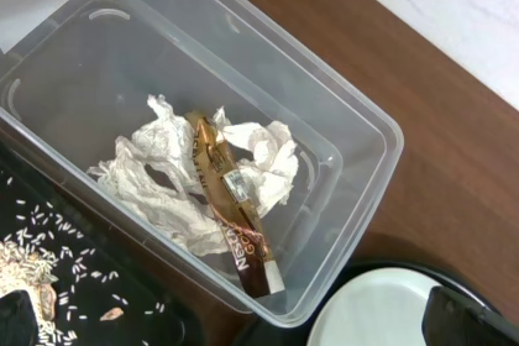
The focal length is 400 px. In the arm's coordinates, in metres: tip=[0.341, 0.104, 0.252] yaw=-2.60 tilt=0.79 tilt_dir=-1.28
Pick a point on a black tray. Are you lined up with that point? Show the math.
Black tray: pixel (146, 345)
Spot straight below the gripper: (155, 298)
Gap right in the picture ≈ -0.006 m
Gap up in the picture ≈ -0.036 m
Picture right, in the arm's axes = (cos(yaw), sin(yaw)) = (cos(-2.60), sin(-2.60)) = (-0.857, -0.516)
Picture up, in the arm's axes = (-sin(yaw), cos(yaw)) = (0.516, -0.857)
Move = gap right × picture right + gap up × picture up = -0.006 × (-0.857, -0.516) + (-0.036) × (0.516, -0.857) = (-0.013, 0.034) m
Target = tip + move = (0.341, 0.104) + (-0.013, 0.034) = (0.328, 0.138) m
Length of the move = √((-0.013)² + 0.034²) = 0.036 m
Lined up (within 0.02 m)? 0.036 ≥ 0.02, so no
